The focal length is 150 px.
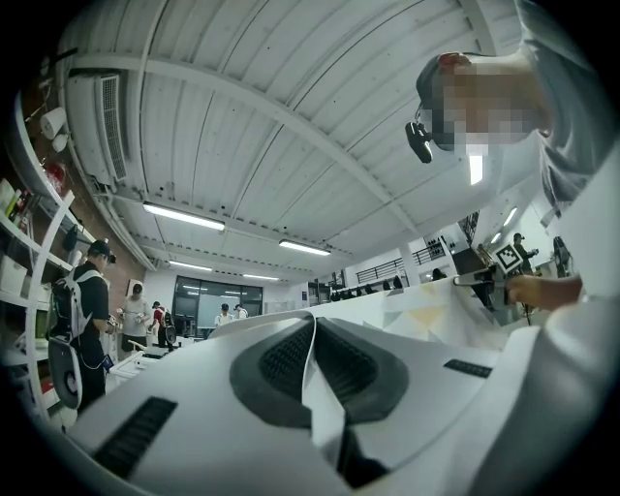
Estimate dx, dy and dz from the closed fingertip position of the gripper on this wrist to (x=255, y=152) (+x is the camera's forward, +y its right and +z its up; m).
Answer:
(1.330, -0.658, 1.116)

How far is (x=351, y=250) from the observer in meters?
4.27

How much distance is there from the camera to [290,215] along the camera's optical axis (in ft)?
8.44

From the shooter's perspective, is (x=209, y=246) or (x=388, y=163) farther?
(x=209, y=246)

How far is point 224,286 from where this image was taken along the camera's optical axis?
4.60 metres

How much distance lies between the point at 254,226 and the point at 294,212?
837mm

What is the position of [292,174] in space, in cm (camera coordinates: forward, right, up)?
(180.1, -26.8, 93.3)

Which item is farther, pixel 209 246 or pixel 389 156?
pixel 209 246

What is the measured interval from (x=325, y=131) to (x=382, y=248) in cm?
332.3

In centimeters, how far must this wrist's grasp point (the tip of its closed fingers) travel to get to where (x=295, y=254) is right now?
395.9

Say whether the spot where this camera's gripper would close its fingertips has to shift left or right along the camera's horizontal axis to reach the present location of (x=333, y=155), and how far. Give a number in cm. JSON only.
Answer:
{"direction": "right", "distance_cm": 21.5}

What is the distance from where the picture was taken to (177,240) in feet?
9.11

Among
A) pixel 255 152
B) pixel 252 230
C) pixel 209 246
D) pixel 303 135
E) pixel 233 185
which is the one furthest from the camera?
pixel 209 246

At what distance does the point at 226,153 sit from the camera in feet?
4.50

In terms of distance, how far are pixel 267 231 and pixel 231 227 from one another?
28.00 inches

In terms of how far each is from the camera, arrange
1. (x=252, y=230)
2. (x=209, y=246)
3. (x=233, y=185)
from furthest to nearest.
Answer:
(x=209, y=246) > (x=252, y=230) > (x=233, y=185)

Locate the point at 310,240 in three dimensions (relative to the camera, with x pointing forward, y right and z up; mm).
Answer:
(3495, -48, 123)

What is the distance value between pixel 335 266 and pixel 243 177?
13.138 feet

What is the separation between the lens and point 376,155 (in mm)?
1582

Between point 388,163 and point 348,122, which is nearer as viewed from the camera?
point 348,122

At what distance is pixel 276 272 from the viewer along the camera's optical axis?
15.469 feet

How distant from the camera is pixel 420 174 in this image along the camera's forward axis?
183.2 centimetres

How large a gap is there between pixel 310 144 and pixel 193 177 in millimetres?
1595

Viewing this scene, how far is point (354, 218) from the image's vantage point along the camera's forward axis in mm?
2821

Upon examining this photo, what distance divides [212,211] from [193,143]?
1.26 m

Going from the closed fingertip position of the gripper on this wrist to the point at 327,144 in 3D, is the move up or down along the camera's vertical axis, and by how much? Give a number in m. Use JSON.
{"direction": "up", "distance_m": 1.052}

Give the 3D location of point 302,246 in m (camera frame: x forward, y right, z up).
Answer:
(2.892, -0.194, -0.014)
